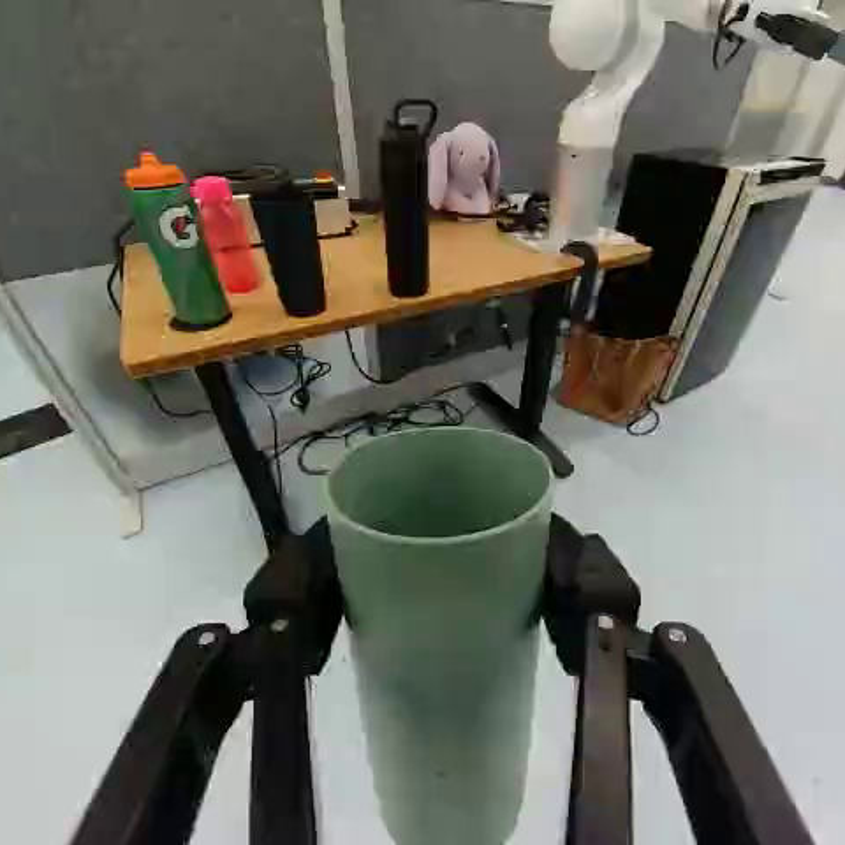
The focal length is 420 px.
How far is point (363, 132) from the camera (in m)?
1.092
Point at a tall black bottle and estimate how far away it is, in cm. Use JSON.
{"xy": [405, 208], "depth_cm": 67.2}
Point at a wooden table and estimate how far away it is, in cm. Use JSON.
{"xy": [490, 266], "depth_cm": 86.3}
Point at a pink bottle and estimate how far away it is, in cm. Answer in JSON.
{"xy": [227, 238], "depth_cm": 70.1}
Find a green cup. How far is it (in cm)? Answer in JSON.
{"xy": [446, 676], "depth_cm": 12.2}
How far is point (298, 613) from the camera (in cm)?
12.3
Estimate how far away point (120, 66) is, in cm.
81.6
